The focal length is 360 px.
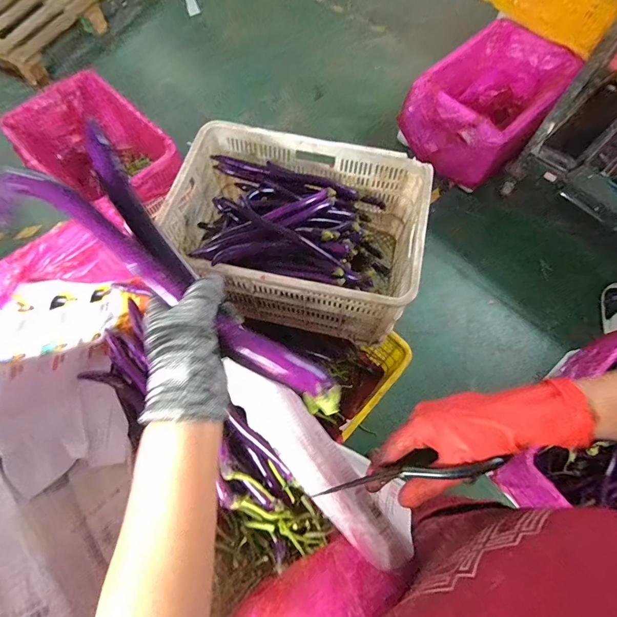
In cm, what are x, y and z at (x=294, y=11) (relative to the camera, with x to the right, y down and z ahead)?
(-7.2, -152.0, 184.4)

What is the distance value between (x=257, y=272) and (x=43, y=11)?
224.4cm

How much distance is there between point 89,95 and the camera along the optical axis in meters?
1.436

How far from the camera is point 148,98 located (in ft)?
6.245

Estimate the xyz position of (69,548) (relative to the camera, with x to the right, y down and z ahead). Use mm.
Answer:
(-385, 386, 580)

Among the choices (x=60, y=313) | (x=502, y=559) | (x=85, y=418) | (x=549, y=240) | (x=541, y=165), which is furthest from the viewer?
(x=549, y=240)

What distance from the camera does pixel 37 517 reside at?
565mm

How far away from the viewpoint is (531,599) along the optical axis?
0.202 metres

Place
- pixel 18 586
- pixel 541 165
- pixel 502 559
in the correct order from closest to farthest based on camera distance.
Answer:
pixel 502 559
pixel 18 586
pixel 541 165

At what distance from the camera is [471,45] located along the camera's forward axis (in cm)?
148.9

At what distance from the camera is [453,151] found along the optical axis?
1435 mm

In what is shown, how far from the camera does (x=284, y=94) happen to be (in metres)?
1.790

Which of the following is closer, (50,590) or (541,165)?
(50,590)

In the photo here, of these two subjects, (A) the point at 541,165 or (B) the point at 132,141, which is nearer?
(A) the point at 541,165

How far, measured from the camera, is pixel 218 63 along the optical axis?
1.921 m

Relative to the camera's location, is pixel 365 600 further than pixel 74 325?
No

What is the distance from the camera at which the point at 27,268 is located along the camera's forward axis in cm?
49.1

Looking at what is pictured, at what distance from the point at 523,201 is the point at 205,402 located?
5.173ft

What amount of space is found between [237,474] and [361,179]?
2.499 ft

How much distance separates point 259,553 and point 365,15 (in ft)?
7.954

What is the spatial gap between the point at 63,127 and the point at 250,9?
3.961 feet

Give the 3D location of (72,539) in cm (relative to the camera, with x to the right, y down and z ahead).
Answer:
(-39.0, 38.1, 59.5)

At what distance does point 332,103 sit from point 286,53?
1.217 ft
